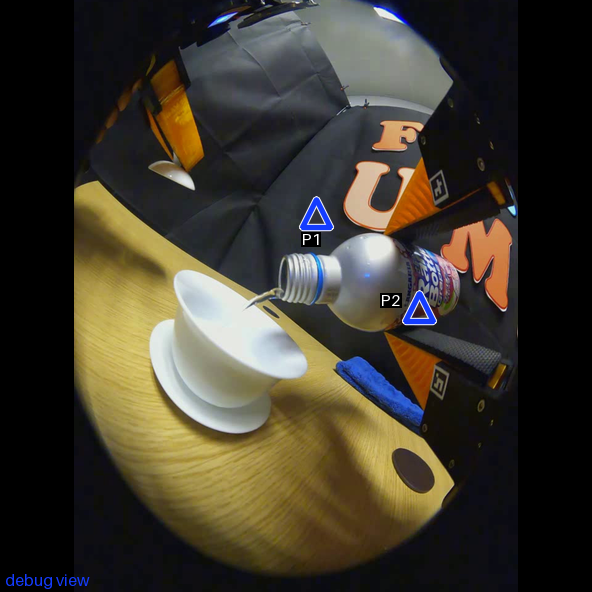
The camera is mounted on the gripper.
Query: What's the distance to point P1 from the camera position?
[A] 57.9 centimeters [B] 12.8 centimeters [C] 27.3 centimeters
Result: A
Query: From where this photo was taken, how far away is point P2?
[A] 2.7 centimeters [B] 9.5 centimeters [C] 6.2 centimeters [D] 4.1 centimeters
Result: B
